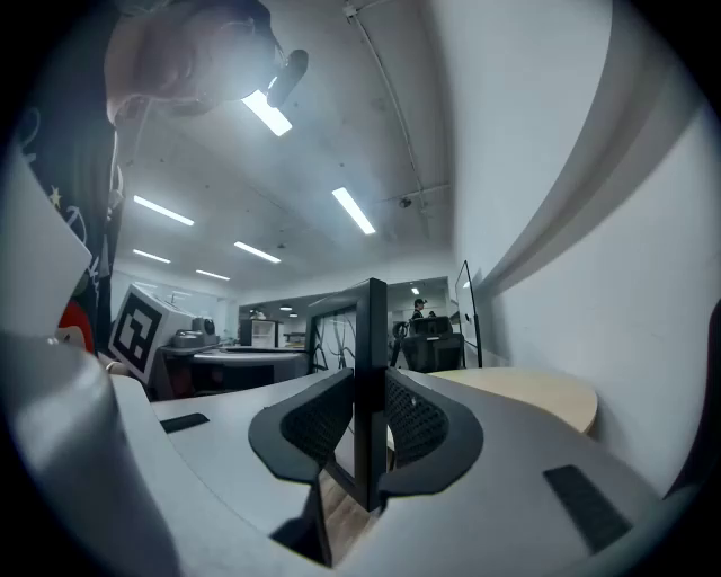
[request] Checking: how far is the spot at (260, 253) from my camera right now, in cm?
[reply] 345.7 centimetres
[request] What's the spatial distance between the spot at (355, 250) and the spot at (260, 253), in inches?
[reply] 91.4 inches
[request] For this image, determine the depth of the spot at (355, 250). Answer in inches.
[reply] 173.0 inches
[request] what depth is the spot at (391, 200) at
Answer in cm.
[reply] 274.5 centimetres
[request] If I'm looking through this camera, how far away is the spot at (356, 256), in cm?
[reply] 435.6 centimetres
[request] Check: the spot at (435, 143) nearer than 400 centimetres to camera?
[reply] yes
